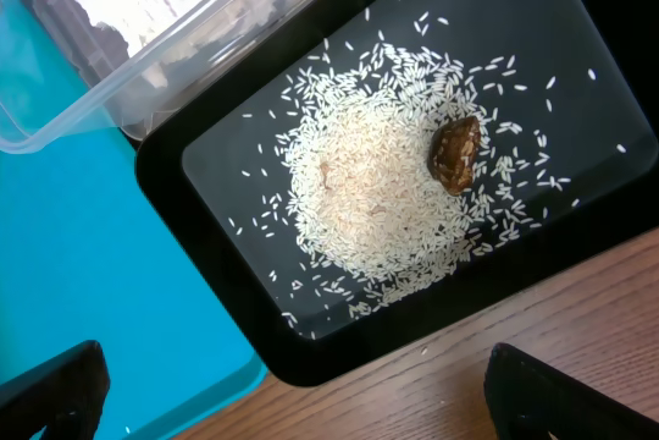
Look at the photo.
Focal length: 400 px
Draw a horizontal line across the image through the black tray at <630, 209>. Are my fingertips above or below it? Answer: below
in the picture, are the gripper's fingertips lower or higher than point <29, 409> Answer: higher
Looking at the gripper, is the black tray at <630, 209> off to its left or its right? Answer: right
